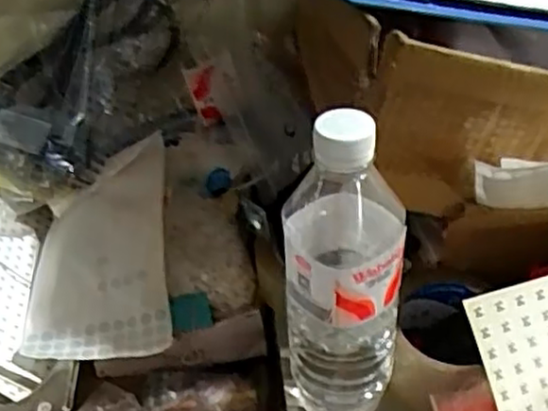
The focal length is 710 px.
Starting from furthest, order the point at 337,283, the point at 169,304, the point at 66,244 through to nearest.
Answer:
the point at 66,244, the point at 169,304, the point at 337,283

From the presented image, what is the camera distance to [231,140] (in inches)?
26.11

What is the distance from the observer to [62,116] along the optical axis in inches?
25.37

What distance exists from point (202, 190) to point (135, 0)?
0.598 ft

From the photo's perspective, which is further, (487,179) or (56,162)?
(56,162)

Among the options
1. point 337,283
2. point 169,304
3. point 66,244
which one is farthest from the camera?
point 66,244

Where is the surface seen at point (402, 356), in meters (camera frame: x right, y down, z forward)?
(0.087, 0.102, 0.482)

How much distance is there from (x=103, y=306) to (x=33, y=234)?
13.4cm

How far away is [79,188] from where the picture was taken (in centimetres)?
65.5

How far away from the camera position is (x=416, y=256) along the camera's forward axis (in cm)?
51.2

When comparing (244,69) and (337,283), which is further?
(244,69)

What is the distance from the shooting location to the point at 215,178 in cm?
65.3

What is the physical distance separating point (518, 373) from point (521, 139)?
14.1cm

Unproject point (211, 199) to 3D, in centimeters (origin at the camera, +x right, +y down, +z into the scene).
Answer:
(-5.6, -0.5, 63.1)

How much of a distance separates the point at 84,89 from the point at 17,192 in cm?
11.4

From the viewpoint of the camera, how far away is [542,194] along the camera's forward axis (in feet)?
1.48

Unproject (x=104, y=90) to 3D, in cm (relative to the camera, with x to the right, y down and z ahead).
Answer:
(-15.8, -10.7, 65.5)

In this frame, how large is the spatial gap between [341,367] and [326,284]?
0.236 feet

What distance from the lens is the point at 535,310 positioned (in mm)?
406

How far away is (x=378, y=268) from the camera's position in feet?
1.33

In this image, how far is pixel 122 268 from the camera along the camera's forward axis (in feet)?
1.94

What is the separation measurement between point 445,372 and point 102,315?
0.28 meters

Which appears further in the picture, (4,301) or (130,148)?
(130,148)
